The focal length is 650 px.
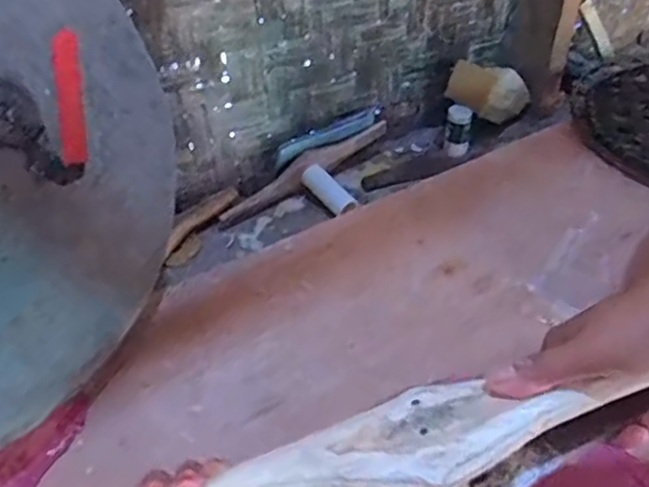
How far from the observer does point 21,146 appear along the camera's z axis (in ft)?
1.524

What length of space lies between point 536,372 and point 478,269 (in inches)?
13.18

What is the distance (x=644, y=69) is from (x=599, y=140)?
24.3 centimetres

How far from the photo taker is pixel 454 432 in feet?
1.108

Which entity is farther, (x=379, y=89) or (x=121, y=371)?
(x=379, y=89)

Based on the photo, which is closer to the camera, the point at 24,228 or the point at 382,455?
the point at 382,455

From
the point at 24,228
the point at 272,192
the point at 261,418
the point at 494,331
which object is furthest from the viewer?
the point at 272,192

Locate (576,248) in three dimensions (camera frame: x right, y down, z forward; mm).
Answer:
(276, 7, 685)

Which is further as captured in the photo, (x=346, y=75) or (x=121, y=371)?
(x=346, y=75)

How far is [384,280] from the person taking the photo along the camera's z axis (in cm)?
66.2

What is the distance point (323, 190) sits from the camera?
2.867 feet

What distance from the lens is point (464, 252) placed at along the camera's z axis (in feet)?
2.253

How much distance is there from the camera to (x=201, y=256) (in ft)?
2.667

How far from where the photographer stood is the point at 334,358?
60.0 centimetres

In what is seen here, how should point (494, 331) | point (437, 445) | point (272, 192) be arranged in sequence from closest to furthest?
point (437, 445) < point (494, 331) < point (272, 192)

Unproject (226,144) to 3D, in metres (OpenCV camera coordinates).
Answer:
(-0.123, -0.129, 0.855)

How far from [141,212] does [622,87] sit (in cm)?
71.8

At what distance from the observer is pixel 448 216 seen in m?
0.722

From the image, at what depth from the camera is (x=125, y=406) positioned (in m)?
0.578

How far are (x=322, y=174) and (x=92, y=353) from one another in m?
0.410

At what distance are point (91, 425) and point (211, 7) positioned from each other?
1.469 feet

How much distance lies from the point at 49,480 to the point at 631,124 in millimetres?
771

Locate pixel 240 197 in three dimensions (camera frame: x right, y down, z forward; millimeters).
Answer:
(-108, -62, 887)
